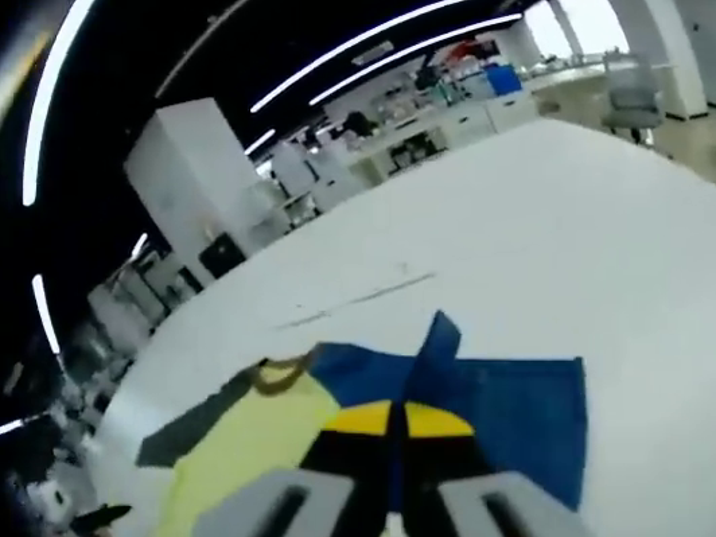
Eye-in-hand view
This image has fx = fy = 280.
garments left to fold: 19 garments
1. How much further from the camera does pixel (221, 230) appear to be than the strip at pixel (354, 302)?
approximately 88.6 inches
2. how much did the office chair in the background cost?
can't tell from a photo
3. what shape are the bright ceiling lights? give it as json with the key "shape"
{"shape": "long thin strips"}
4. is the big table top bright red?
no, it's white
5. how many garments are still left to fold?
19 garments
